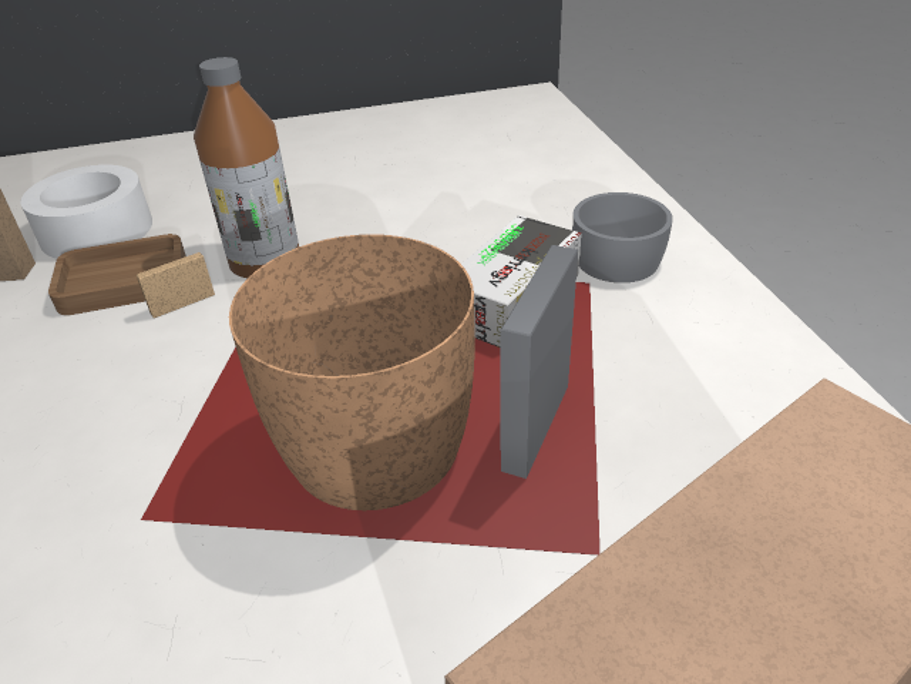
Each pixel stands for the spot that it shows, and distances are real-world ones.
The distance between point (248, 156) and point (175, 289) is 13.3 cm.
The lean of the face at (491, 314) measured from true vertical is 0 degrees.
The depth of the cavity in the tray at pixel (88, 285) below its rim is 1.3 cm.
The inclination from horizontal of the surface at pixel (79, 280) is 0 degrees.
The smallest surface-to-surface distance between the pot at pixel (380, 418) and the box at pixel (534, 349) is 1.9 cm.
